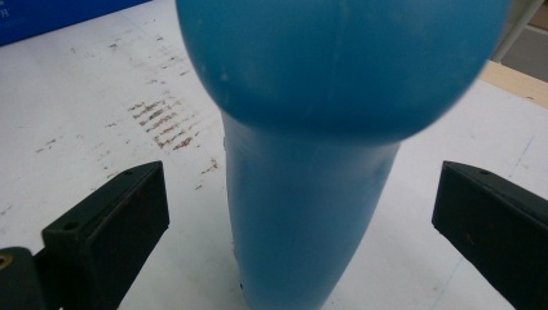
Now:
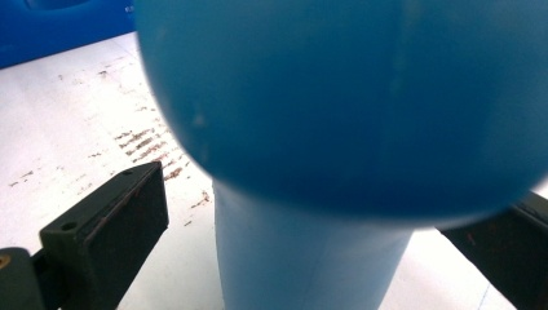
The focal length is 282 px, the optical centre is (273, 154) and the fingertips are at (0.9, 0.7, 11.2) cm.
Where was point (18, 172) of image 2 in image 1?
[42, 140]
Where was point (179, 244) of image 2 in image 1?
[191, 206]
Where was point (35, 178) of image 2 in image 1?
[58, 146]
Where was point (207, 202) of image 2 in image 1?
[216, 168]
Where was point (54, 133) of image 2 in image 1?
[71, 104]
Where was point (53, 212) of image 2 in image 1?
[76, 176]
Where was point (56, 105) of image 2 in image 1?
[70, 77]
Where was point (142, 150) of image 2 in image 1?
[155, 120]
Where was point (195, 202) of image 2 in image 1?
[205, 168]
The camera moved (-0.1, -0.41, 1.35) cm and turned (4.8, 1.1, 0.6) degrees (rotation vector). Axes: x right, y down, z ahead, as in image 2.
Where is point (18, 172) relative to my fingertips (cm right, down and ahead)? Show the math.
Match in image 1: (42, 140)
Lens distortion: small
With the camera's turn undone = (42, 140) rotated by (-4.8, -1.1, -0.6) degrees = (33, 166)
Shift in x = 33 - 18 = 15 px
Pixels from centre = 33 - 273 = -240 px
Depth = (focal length * move right - pixels from centre * move ahead) / shift = (282 * (-0.1) - (-240) * 1.35) / 15 = (-28.2 - (-324)) / 15 = 295.8 / 15 = 19.7 cm
Right of the camera ~ -18.0 cm
Down from the camera ~ 1.3 cm
Offset = (right, down, depth) - fingertips = (-18.0, 1.3, 19.7) - (0.9, 0.7, 11.2) = (-18.9, 0.6, 8.5) cm
If I closed now, would that point be between the fingertips? no
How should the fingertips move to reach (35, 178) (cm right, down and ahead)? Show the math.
Match in image 1: (58, 146)
Lens distortion: small
With the camera's turn undone = (58, 146) rotated by (-4.8, -1.1, -0.6) degrees = (49, 172)
Shift in x = 49 - 35 = 14 px
Pixels from centre = 49 - 273 = -224 px
Depth = (focal length * move right - pixels from centre * move ahead) / shift = (282 * (-0.1) - (-224) * 1.35) / 14 = (-28.2 - (-302.4)) / 14 = 274.2 / 14 = 19.6 cm
Right of the camera ~ -16.8 cm
Down from the camera ~ 1.7 cm
Offset = (right, down, depth) - fingertips = (-16.8, 1.7, 19.6) - (0.9, 0.7, 11.2) = (-17.7, 1.0, 8.4) cm
If I closed now, would that point be between the fingertips? no
